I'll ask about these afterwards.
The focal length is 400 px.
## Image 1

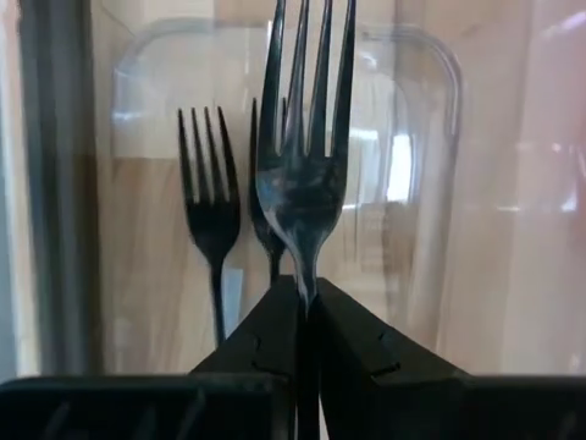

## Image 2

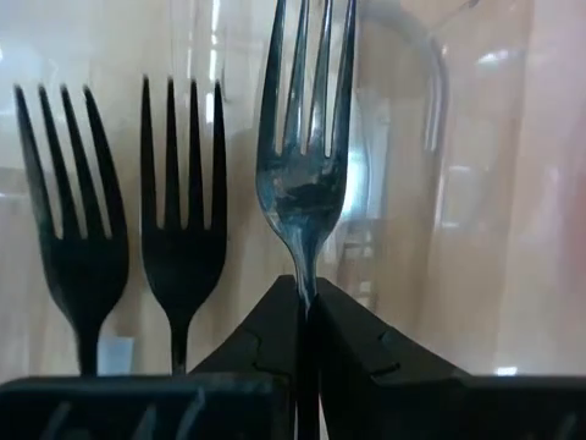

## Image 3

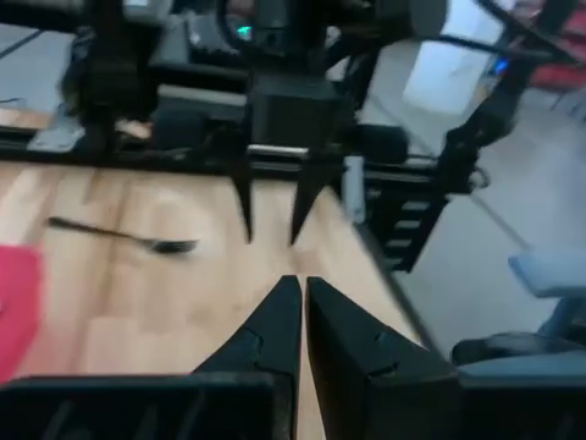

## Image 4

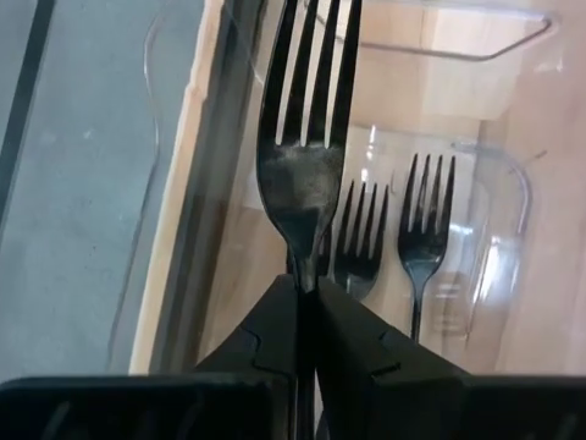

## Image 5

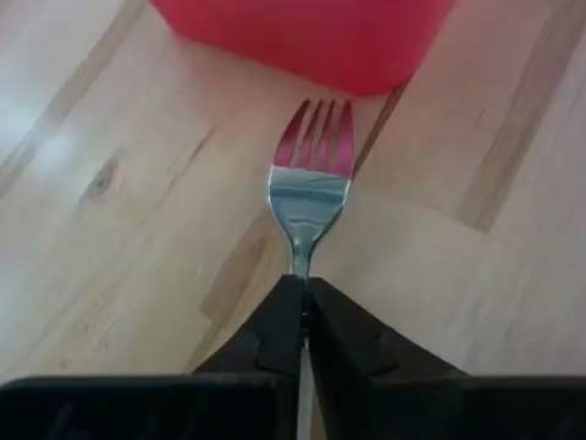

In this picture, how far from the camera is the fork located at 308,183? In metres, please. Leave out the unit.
0.125
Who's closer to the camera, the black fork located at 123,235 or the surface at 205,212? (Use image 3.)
black fork located at 123,235
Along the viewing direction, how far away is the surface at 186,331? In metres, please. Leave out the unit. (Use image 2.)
0.112
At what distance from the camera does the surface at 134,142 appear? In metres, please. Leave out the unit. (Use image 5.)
0.145
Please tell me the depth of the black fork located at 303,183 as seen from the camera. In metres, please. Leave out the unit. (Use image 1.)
0.095
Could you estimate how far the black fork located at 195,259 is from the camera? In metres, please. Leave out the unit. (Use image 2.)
0.109
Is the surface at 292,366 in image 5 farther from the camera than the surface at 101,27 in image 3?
no
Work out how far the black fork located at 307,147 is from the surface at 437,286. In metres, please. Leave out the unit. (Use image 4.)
0.140
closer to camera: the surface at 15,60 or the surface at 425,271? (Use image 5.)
surface at 425,271
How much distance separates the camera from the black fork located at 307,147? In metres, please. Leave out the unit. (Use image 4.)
0.096
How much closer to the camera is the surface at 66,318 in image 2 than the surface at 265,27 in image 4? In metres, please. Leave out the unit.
0.120
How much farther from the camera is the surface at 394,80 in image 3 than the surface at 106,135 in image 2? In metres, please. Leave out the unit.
4.161
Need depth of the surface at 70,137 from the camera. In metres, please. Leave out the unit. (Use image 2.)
0.101
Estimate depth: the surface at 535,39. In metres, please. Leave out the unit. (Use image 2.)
0.126
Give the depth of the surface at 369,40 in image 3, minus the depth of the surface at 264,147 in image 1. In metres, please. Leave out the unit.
0.152
